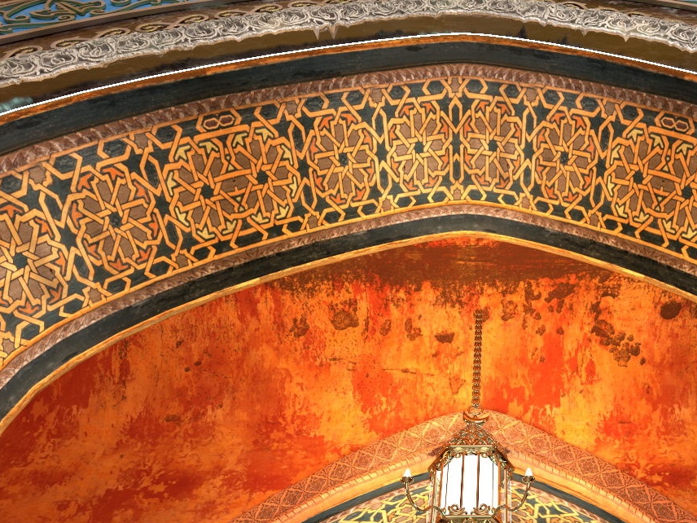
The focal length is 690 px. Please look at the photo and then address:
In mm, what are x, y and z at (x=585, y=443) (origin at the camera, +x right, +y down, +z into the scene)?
(1816, 1400, 5029)

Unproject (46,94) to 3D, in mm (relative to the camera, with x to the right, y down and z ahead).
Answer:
(-1111, -621, 3026)

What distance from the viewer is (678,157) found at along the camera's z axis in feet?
9.78

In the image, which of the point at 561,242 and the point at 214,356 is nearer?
the point at 561,242

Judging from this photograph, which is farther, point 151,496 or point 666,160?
point 151,496

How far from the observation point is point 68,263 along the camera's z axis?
3.29 m

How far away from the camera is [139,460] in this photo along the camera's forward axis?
221 inches

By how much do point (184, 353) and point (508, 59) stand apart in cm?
366

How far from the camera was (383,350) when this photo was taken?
555cm

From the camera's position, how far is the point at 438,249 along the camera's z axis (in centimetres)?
499

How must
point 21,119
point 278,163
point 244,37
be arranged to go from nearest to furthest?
point 21,119 → point 244,37 → point 278,163

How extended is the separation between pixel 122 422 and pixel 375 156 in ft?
11.0

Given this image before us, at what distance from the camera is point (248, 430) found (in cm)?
559

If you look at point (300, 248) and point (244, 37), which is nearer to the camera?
point (244, 37)

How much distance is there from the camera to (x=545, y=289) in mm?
5157

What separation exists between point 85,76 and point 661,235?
8.60 feet

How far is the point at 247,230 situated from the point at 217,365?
241 centimetres

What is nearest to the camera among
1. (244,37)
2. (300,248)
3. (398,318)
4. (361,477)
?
(244,37)

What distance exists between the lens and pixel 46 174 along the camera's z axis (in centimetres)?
309

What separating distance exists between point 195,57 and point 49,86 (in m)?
0.55

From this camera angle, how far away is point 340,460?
528cm

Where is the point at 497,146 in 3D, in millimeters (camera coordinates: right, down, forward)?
(751, -598, 3557)

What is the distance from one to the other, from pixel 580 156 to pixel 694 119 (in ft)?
2.02
